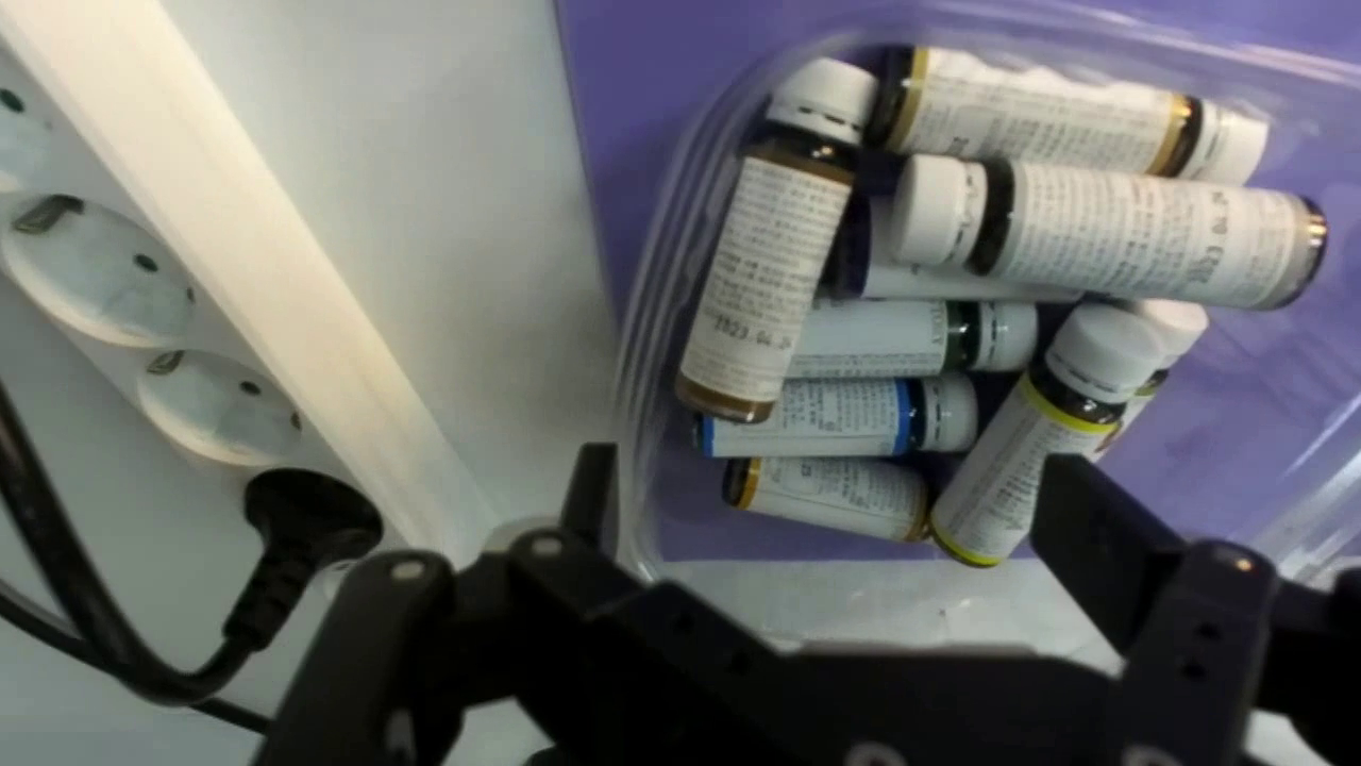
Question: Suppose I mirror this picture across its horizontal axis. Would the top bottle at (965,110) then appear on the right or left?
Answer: Right.

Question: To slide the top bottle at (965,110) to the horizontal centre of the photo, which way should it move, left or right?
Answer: Left.

